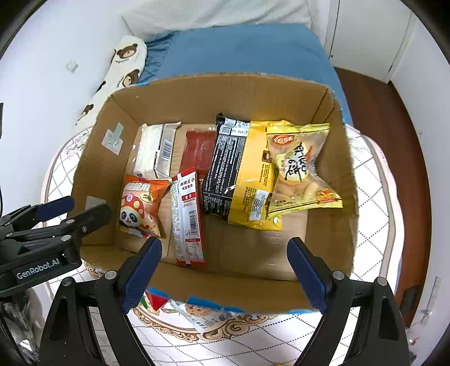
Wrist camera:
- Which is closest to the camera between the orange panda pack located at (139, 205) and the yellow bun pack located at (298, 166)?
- the yellow bun pack
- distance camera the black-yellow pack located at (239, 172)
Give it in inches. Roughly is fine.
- 10 in
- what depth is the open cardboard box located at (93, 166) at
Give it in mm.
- 233 mm
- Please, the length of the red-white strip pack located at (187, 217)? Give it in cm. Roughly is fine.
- 15 cm
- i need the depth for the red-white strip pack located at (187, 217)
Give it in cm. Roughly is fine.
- 26 cm
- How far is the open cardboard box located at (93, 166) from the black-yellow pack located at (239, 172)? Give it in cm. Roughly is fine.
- 24 cm
